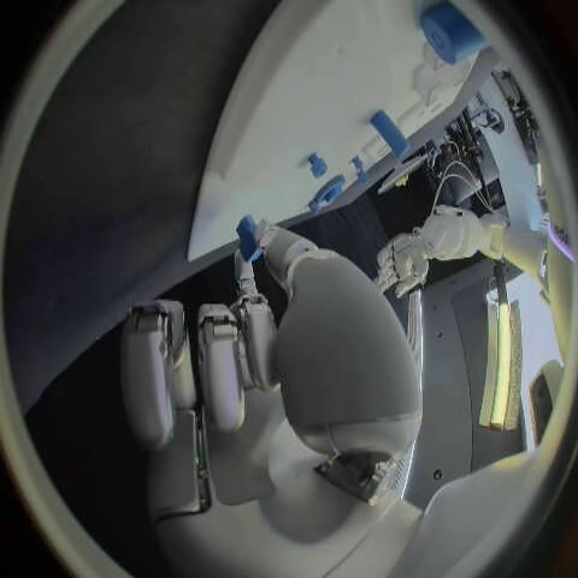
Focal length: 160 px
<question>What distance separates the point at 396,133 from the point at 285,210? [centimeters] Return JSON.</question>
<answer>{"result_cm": 17.6}</answer>
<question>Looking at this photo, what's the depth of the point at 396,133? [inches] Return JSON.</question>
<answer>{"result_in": 3.7}</answer>
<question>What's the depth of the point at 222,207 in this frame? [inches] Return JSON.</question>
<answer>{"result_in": 4.7}</answer>
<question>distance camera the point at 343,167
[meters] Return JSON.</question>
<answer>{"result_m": 0.215}</answer>
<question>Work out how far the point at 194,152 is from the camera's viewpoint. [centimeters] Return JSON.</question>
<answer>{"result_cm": 6.7}</answer>
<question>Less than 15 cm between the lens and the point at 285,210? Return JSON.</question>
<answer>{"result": false}</answer>
